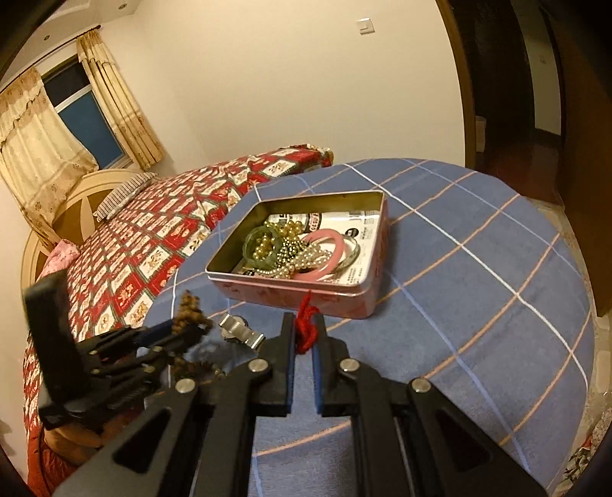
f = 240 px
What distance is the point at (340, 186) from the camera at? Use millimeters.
388 millimetres
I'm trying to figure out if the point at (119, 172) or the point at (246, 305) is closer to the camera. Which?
the point at (246, 305)
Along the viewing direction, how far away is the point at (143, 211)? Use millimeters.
954 millimetres
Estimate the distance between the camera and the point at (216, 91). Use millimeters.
1499 millimetres
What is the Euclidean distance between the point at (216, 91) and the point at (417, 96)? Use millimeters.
1551 millimetres
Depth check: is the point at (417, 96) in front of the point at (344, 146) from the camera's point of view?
yes
